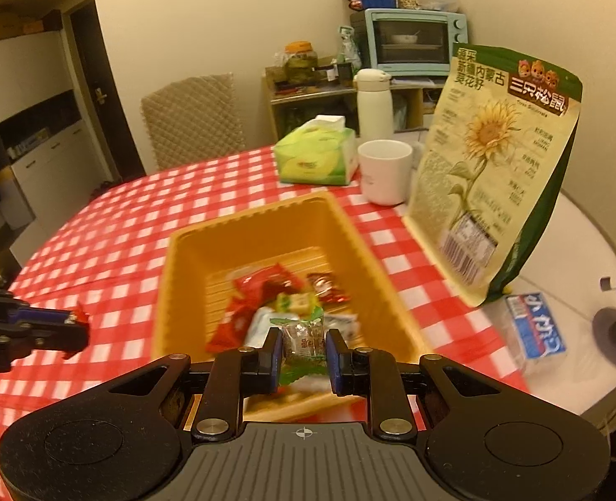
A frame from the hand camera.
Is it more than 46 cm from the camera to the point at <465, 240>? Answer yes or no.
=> no
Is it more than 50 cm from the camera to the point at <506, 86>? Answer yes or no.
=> no
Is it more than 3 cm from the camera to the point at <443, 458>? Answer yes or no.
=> yes
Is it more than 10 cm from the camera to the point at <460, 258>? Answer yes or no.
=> yes
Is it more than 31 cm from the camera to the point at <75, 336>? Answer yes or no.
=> no
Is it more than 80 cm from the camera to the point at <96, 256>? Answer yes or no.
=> no
